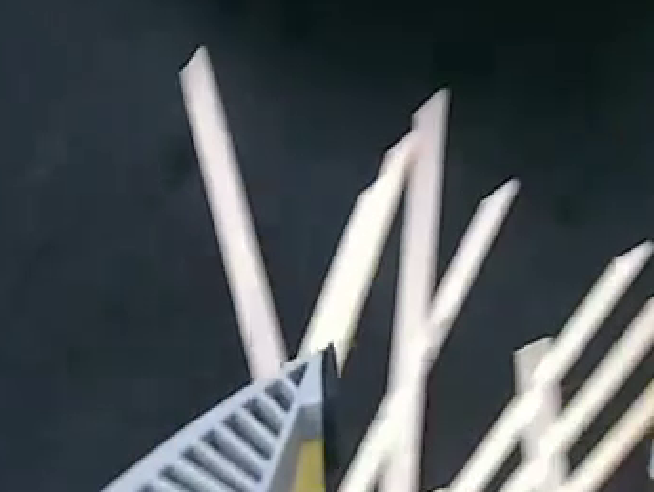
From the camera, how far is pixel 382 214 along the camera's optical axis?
334mm

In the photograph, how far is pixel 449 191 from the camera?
0.339 metres

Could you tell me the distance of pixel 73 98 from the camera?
0.352 metres

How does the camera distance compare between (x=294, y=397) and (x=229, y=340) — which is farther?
(x=229, y=340)

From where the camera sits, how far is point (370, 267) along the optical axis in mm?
328

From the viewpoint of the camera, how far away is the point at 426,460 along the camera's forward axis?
0.304m

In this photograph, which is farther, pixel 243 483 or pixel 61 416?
pixel 61 416

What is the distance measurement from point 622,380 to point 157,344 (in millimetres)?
170

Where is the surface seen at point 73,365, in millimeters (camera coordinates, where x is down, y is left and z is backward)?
(42, 90, -318)

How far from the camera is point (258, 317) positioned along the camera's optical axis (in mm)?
322

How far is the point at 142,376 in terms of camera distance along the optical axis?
0.316 meters

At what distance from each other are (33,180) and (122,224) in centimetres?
4.0

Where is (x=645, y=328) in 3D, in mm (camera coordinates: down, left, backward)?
(31, -119, -320)

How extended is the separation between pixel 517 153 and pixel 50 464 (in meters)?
0.207

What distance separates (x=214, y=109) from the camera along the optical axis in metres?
0.350

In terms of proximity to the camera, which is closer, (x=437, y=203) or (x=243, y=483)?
(x=243, y=483)

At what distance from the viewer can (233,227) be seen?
33.4 centimetres

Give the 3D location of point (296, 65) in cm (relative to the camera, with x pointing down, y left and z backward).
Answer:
(-7.5, 1.3, -35.8)

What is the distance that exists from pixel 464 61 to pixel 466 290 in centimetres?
10.0

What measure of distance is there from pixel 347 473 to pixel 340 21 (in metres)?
0.184
